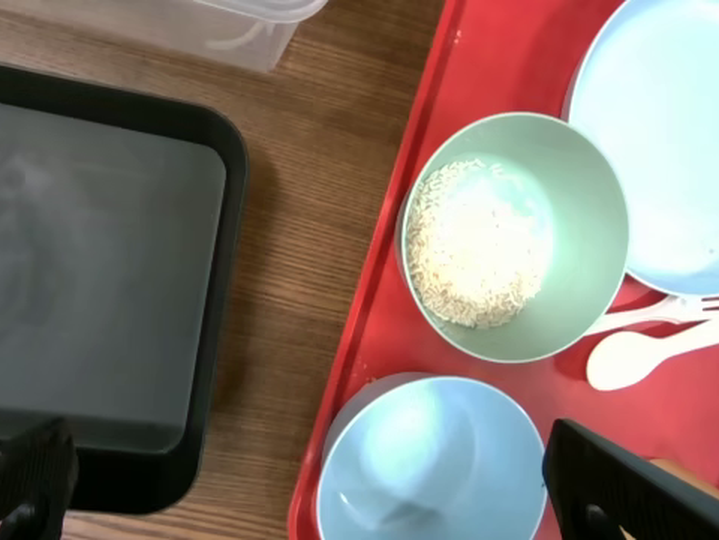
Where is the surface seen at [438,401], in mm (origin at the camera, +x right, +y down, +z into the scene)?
(44, 75, 283)

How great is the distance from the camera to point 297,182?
10.18 inches

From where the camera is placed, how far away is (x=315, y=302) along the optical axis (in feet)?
0.875

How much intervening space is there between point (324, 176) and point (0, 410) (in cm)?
20.5

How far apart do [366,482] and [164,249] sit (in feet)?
0.562

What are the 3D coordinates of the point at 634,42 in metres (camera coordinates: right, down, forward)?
(0.159, -0.132, 0.297)

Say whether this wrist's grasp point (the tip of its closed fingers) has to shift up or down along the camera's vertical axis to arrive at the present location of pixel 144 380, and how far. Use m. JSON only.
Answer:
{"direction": "down", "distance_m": 0.024}

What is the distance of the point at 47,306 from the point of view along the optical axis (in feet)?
0.751

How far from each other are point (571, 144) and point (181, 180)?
194 millimetres

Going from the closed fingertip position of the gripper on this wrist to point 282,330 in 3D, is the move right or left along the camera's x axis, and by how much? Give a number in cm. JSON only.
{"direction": "left", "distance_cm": 3.3}

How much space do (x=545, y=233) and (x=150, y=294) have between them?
221mm

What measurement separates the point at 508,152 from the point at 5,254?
0.263m

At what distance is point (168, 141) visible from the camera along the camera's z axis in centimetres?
23.7

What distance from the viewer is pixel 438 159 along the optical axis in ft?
0.783

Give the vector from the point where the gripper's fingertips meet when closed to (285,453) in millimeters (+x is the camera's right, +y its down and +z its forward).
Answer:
(-32, 69, 175)

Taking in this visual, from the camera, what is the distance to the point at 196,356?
0.819 ft

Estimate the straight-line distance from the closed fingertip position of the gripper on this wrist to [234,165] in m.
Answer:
0.166

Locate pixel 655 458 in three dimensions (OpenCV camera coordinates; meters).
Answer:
(0.191, 0.122, 0.332)

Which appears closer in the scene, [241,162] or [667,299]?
[241,162]

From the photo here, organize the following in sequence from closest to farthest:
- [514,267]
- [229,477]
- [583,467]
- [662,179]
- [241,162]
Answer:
1. [583,467]
2. [241,162]
3. [229,477]
4. [514,267]
5. [662,179]

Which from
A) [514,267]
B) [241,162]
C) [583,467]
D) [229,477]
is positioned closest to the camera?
[583,467]

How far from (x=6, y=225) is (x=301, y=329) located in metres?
0.157

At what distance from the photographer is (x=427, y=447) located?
0.938ft

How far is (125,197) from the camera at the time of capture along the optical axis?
23.4cm

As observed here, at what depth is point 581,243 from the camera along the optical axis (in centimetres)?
27.5

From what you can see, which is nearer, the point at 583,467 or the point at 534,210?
the point at 583,467

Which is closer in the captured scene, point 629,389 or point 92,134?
point 92,134
